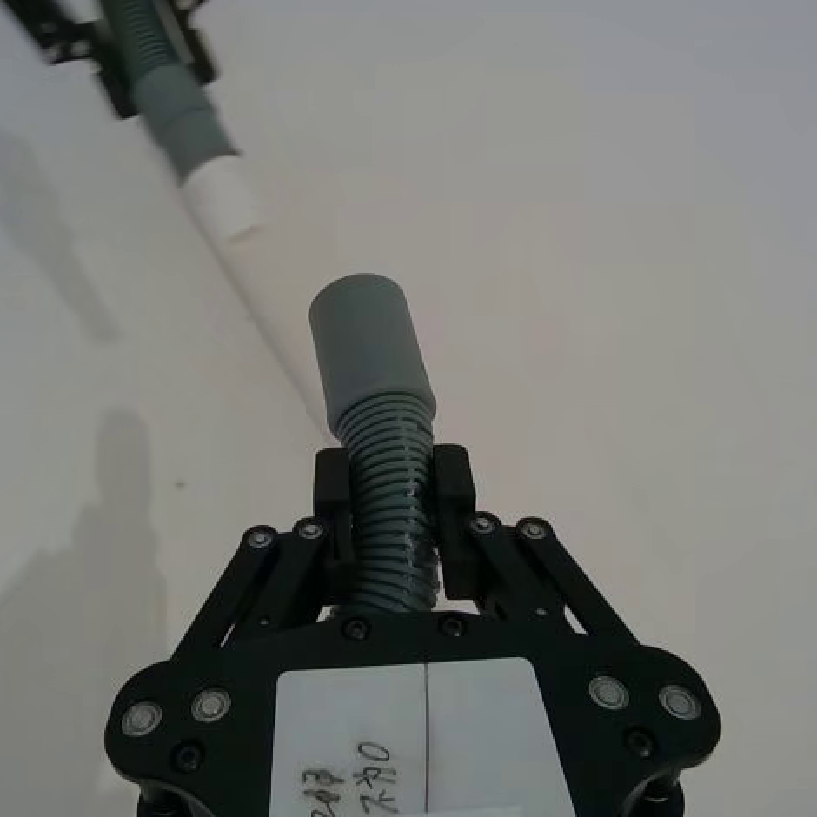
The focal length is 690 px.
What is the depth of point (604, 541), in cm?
43.9
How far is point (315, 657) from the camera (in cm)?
11.7
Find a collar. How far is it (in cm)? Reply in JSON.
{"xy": [362, 339], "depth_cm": 17.5}
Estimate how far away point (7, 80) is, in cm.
45.1
